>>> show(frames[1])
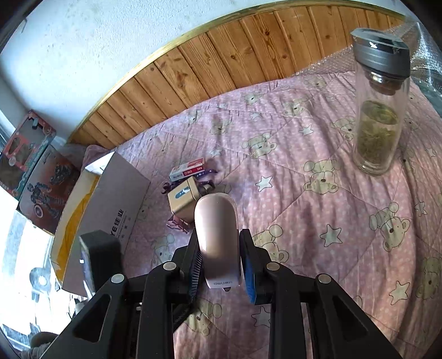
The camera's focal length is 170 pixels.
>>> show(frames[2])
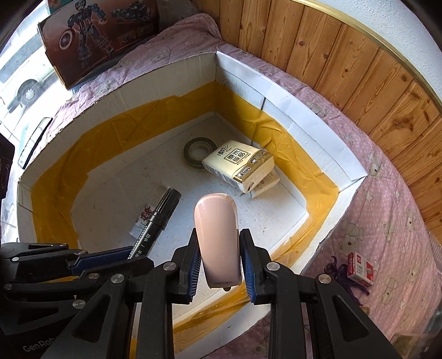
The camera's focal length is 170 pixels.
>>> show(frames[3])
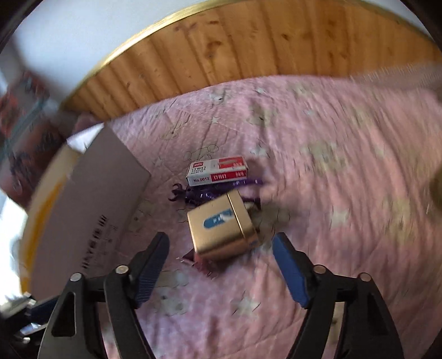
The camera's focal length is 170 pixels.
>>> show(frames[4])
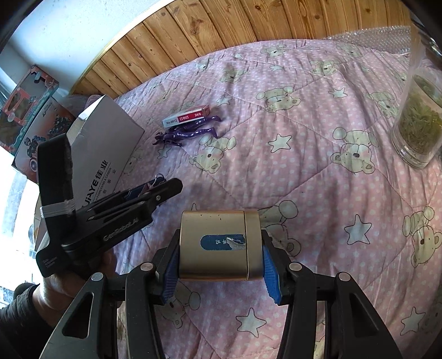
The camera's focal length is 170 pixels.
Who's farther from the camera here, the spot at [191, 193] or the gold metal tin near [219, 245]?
the spot at [191, 193]

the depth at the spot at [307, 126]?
18.1 cm

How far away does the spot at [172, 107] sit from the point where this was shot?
32.5 cm

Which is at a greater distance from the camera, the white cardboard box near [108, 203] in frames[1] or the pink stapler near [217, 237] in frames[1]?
the white cardboard box

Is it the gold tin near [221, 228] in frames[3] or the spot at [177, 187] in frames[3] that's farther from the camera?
the spot at [177, 187] in frames[3]

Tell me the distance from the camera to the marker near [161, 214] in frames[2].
12.8 cm

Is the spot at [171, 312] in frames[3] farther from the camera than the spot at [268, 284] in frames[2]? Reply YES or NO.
YES

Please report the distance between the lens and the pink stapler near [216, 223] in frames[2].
9.2 cm

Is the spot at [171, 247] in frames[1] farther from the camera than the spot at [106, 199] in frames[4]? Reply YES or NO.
YES

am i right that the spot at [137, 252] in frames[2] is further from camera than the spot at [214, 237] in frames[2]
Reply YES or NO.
YES

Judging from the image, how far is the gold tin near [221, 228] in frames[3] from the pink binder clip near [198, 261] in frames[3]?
3.8 cm

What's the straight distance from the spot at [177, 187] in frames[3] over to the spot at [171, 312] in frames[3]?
16.5 cm

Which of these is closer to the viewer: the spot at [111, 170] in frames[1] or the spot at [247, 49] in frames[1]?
the spot at [111, 170] in frames[1]

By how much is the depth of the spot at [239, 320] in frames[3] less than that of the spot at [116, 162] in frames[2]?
9.8 cm

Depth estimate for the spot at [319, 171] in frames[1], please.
22.2 cm

